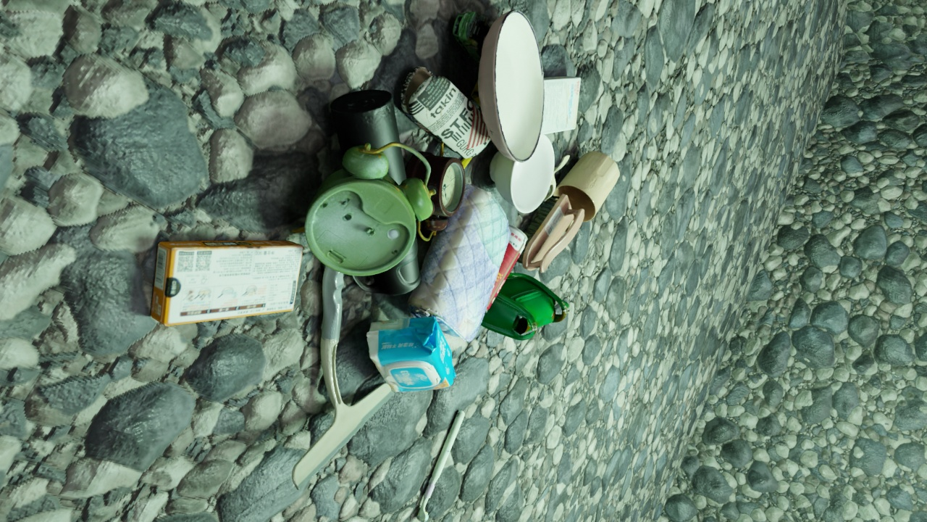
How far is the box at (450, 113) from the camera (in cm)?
85.0
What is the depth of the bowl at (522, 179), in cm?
99.7
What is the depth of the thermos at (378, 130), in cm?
77.4
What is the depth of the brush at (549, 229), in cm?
112.8
